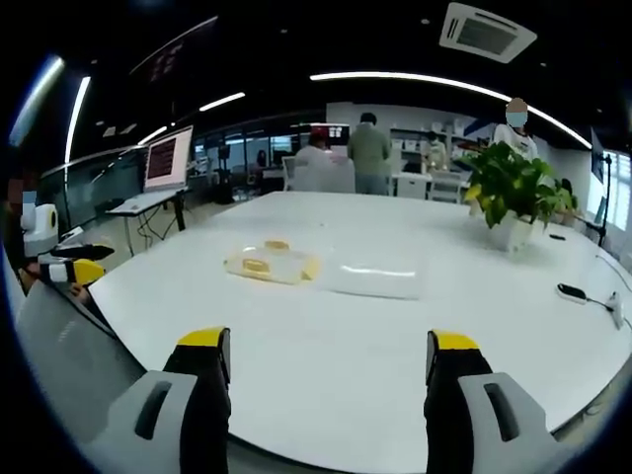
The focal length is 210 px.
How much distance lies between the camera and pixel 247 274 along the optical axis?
38.6cm

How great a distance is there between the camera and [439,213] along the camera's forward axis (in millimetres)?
835

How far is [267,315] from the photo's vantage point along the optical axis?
291 mm

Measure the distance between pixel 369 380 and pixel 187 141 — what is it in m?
0.897

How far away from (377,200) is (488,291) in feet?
2.583

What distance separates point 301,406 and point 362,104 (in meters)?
6.203

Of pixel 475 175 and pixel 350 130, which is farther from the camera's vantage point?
pixel 350 130

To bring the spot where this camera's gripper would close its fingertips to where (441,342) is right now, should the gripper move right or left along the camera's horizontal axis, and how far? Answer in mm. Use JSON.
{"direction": "right", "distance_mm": 48}

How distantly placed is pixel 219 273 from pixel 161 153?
71.6 centimetres

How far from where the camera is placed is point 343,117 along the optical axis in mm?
5063

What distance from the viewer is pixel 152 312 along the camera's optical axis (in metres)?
0.259

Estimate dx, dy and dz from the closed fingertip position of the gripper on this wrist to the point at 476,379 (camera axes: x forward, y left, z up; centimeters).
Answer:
(-7.7, -4.8, 0.1)

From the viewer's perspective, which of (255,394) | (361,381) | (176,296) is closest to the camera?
(255,394)

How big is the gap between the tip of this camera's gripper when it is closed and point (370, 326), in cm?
16.5

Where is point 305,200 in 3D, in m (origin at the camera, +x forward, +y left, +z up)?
(1.026, 0.092, 0.196)

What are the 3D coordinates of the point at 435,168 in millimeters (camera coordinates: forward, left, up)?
(3823, -2389, 1538)

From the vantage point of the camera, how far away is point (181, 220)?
822 millimetres

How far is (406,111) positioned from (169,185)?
19.760 feet

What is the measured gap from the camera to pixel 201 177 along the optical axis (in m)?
4.534

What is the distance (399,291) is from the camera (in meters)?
0.342

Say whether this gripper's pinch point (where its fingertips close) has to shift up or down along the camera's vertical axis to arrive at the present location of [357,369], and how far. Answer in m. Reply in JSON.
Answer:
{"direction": "down", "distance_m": 0.092}

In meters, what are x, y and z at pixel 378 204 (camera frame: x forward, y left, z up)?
(0.961, -0.259, 0.168)

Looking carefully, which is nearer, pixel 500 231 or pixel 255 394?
pixel 255 394

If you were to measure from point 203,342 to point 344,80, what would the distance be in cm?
615.9

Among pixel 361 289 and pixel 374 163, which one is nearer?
pixel 361 289

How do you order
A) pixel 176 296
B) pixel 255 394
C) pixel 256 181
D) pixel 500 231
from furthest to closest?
pixel 256 181
pixel 500 231
pixel 176 296
pixel 255 394

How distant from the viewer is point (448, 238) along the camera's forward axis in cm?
56.6
